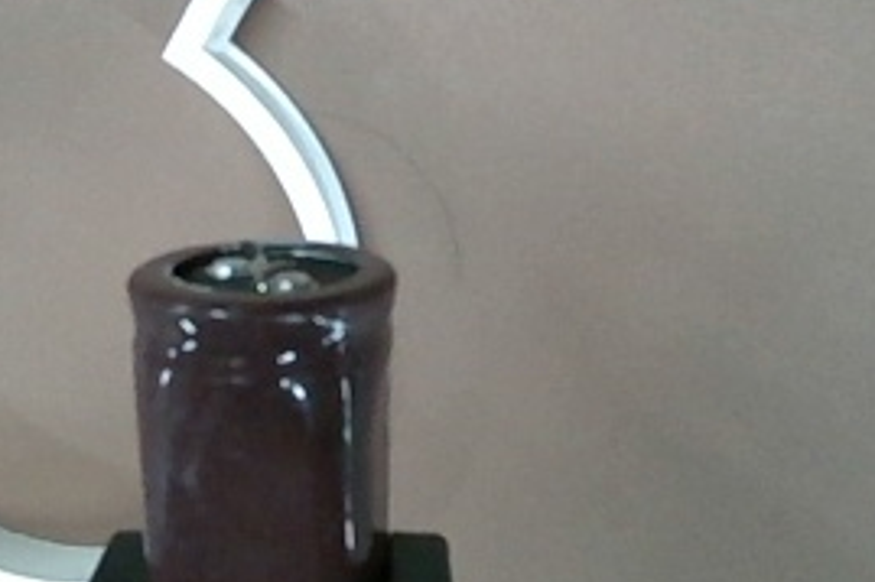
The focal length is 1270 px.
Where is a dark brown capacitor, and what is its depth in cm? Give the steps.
Location: (265, 339)
Edges: (148, 538), (382, 538)
Apparent size = 382 - 148 = 234 px
Actual size ~ 2.6 cm
Distance = focal length * actual size / apparent size = 1270 * 2.6 / 234 = 14.1 cm
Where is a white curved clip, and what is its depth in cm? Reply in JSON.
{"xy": [200, 47], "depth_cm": 30.5}
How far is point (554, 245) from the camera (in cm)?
32.3
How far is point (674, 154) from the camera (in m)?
0.315
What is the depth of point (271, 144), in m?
0.307
